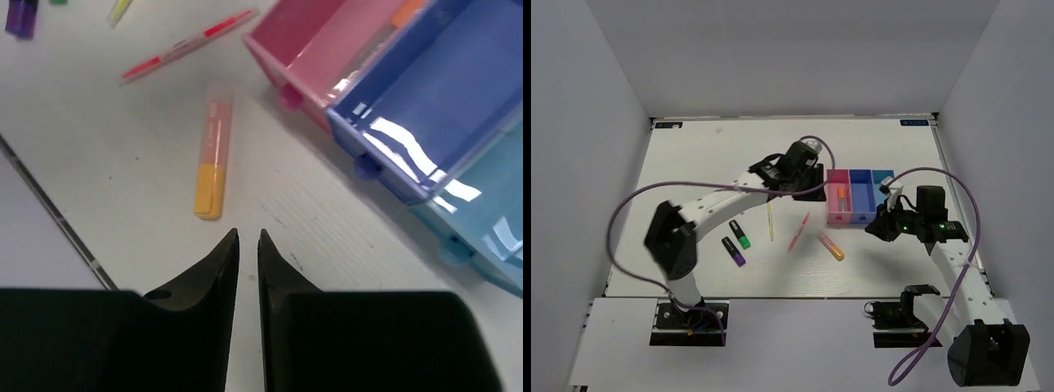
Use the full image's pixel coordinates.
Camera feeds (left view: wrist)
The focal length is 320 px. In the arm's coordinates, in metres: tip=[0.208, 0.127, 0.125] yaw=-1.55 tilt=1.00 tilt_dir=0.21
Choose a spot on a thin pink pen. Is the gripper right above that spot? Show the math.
Thin pink pen: at (188, 45)
Spot straight below the gripper: (291, 233)
Offset right in the image ≈ -0.094 m
Offset up in the image ≈ 0.170 m
Image right, in the arm's axes = (cos(yaw), sin(yaw)) = (cos(-1.55), sin(-1.55)) = (0.021, -1.000)
Image up, in the arm's axes = (-sin(yaw), cos(yaw)) = (1.000, 0.021)
Move = offset right · image right + offset up · image up = -0.094 · (0.021, -1.000) + 0.170 · (1.000, 0.021) = (0.168, 0.098) m
Target = tip + move = (0.208, 0.127) + (0.168, 0.098) = (0.376, 0.225) m
Length of the move = √(0.168² + 0.098²) = 0.194 m
Lined up (within 0.02 m)? 0.194 ≥ 0.02, so no
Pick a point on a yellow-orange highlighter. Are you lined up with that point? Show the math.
Yellow-orange highlighter: at (212, 151)
Spot straight below the gripper: (291, 233)
Offset right in the image ≈ -0.064 m
Offset up in the image ≈ 0.067 m
Image right, in the arm's axes = (cos(yaw), sin(yaw)) = (cos(-1.55), sin(-1.55)) = (0.021, -1.000)
Image up, in the arm's axes = (-sin(yaw), cos(yaw)) = (1.000, 0.021)
Move = offset right · image right + offset up · image up = -0.064 · (0.021, -1.000) + 0.067 · (1.000, 0.021) = (0.066, 0.065) m
Target = tip + move = (0.208, 0.127) + (0.066, 0.065) = (0.274, 0.192) m
Length of the move = √(0.066² + 0.065²) = 0.093 m
Lined up (within 0.02 m)? 0.093 ≥ 0.02, so no
